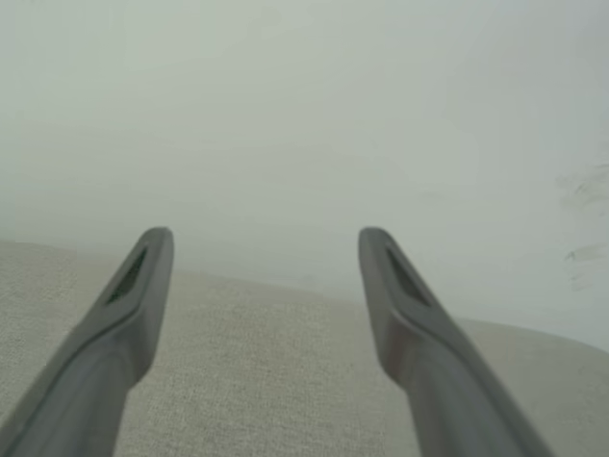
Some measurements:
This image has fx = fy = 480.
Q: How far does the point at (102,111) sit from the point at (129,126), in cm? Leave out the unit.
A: 4.2
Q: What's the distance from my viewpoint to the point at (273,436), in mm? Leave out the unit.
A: 308
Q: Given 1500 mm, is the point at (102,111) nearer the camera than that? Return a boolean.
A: true
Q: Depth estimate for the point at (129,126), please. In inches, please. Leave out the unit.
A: 24.2
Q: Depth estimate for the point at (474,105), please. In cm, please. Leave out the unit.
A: 58.7
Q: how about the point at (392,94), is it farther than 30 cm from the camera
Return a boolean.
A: true
